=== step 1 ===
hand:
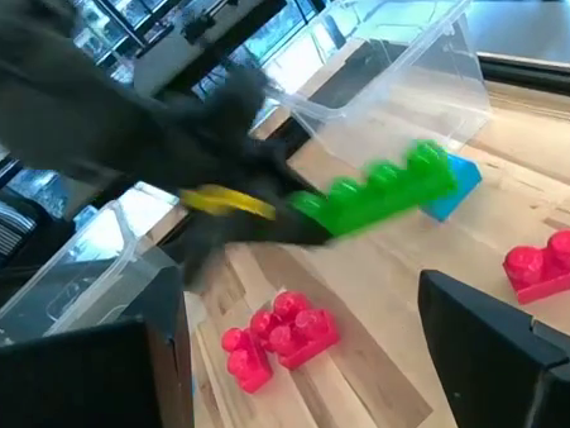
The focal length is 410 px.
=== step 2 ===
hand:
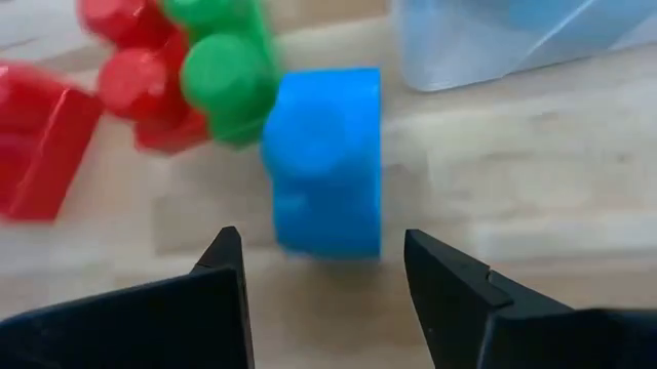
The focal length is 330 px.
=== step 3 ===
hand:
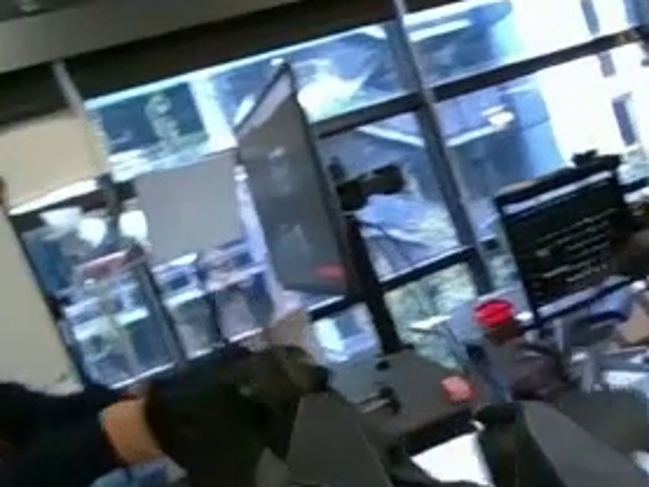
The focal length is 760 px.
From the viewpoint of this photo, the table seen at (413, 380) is fifty inches away.
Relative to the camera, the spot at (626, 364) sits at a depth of one hundred forty-six inches.
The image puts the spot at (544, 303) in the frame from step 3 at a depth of ninety-six inches.
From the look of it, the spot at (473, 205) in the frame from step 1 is sixteen inches from the camera.
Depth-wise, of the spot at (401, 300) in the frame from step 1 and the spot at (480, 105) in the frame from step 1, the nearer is the spot at (401, 300) in the frame from step 1.
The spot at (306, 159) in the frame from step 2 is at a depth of four inches.
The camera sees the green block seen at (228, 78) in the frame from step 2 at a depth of four inches.
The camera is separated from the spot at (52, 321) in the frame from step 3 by one hundred twenty-three inches.
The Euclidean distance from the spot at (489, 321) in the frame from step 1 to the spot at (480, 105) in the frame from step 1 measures seventeen inches.
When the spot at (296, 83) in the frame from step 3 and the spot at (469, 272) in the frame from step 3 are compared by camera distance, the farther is the spot at (469, 272) in the frame from step 3.
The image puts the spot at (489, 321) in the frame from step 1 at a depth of three inches.
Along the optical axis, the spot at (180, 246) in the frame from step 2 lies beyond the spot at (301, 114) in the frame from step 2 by two inches.
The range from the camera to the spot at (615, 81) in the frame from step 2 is five inches.
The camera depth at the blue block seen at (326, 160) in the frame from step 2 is three inches.
